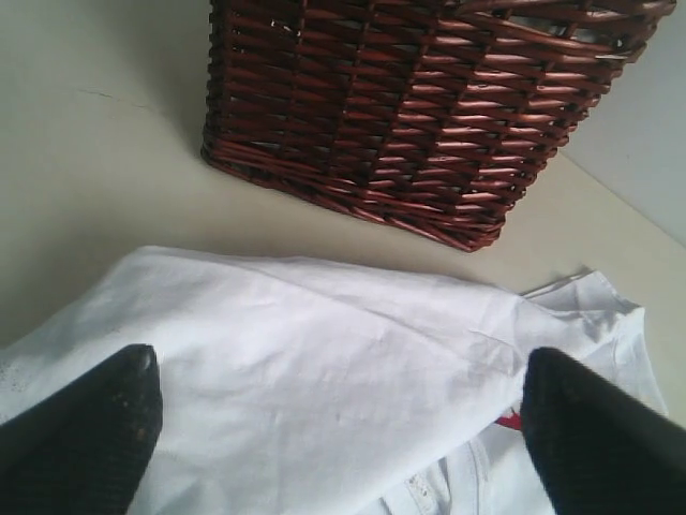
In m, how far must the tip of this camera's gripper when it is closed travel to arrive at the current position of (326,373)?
0.198

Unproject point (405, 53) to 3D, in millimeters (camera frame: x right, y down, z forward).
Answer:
(40, -114, 330)

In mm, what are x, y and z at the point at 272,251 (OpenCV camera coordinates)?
(-54, 12, 413)

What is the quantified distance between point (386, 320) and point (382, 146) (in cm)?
12.9

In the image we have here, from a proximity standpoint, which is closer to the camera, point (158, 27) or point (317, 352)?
point (317, 352)

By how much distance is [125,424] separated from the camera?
0.341 ft

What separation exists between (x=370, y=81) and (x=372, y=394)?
19.8 cm

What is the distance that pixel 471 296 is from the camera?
1.180 feet

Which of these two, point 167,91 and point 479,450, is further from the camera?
point 167,91

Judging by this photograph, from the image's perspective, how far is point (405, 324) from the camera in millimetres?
334

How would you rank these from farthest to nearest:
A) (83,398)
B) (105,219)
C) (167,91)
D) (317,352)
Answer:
(167,91), (105,219), (317,352), (83,398)

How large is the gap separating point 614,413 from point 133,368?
8.8cm

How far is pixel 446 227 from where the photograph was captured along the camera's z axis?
16.80 inches

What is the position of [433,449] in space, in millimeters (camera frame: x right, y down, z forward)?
(51, 116, 291)

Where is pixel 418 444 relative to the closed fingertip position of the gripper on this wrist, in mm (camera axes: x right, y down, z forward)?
(43, 82, 170)

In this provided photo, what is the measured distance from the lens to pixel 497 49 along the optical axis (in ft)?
1.044

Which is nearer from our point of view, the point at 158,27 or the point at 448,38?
the point at 448,38

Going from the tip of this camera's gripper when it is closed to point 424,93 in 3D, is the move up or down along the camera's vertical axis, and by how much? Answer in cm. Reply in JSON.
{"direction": "up", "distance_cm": 12.5}

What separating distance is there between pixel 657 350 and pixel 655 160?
0.613 ft

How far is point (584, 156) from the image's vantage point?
1.842ft

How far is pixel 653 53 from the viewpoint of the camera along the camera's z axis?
470 mm

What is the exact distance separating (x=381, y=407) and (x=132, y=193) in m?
0.256

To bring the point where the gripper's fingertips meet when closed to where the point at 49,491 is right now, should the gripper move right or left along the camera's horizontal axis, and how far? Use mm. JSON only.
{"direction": "left", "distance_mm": 43}

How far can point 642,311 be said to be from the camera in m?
0.453

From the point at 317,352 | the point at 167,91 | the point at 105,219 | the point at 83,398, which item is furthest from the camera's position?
the point at 167,91

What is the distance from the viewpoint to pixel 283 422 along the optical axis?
0.284 metres

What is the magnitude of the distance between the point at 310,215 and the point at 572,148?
308mm
